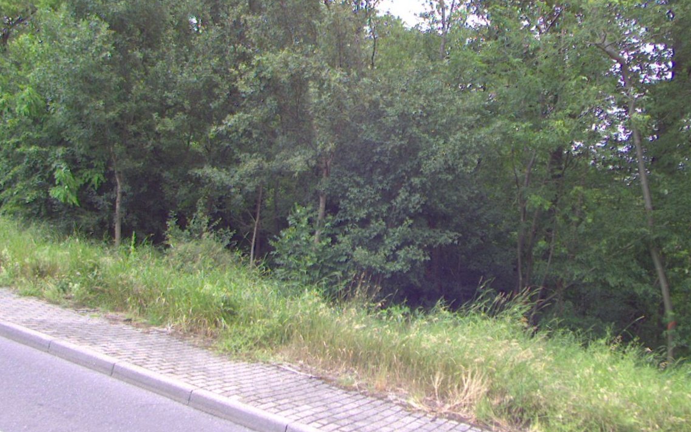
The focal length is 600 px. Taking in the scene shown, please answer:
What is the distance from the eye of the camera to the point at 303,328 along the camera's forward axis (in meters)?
6.55

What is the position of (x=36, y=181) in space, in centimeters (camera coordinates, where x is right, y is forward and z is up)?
(-814, 1617, 86)

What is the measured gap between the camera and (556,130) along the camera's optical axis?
34.2 feet

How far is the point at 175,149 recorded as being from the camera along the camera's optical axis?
49.7 ft

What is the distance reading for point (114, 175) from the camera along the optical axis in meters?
16.8

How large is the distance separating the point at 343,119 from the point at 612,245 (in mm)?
5687

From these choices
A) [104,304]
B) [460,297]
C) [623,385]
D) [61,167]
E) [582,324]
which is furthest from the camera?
[61,167]

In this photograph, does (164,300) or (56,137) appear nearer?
(164,300)

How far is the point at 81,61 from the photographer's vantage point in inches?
520

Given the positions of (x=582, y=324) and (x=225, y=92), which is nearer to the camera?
(x=582, y=324)

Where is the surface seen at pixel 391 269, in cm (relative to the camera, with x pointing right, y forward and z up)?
(84, 1081, -94)

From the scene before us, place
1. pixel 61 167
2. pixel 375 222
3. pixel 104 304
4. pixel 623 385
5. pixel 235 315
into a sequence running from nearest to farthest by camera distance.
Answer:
pixel 623 385
pixel 235 315
pixel 104 304
pixel 375 222
pixel 61 167

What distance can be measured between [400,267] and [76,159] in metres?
10.1

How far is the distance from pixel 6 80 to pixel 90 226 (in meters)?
7.94

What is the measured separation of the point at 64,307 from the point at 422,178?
247 inches

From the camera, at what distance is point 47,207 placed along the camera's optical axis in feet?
56.4

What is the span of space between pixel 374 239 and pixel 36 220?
10.1m

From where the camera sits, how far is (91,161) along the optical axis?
18.4m

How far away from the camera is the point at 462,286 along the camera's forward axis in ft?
46.5

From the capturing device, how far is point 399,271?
35.9 feet

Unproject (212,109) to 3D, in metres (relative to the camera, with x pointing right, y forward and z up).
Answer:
(-3.20, 14.69, 2.46)

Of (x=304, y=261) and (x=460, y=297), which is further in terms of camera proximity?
(x=460, y=297)

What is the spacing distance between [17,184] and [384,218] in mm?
11563
